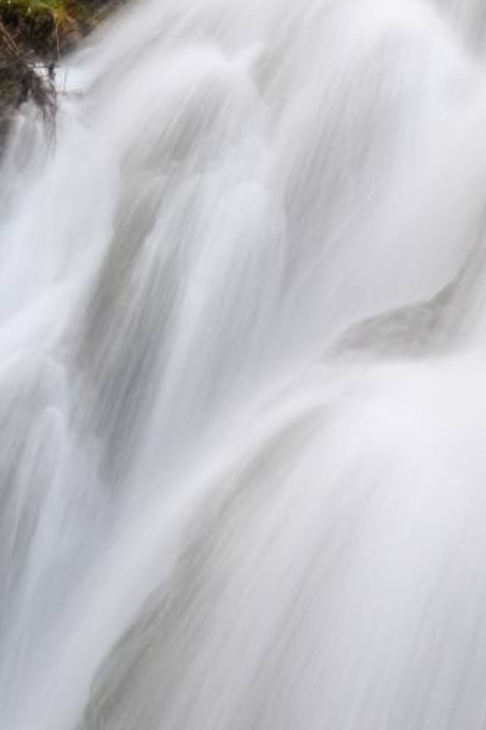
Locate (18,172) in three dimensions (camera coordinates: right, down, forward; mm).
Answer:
(-1127, -977, 5912)

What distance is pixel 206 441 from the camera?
5.04 metres

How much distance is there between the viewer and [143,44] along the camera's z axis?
271 inches

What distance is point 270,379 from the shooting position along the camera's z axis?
5.27 meters

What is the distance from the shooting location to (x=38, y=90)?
628cm

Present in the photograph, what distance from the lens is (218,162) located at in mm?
6090

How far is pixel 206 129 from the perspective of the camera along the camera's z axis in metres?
6.27

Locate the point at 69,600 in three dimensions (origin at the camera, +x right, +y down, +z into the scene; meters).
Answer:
(-0.65, 0.88, 4.56)

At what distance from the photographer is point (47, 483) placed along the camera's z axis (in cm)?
477

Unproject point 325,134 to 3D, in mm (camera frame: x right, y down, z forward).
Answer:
(456, -1281, 6333)

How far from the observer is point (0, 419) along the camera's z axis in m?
4.90

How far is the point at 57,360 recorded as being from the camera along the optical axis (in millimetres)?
5162
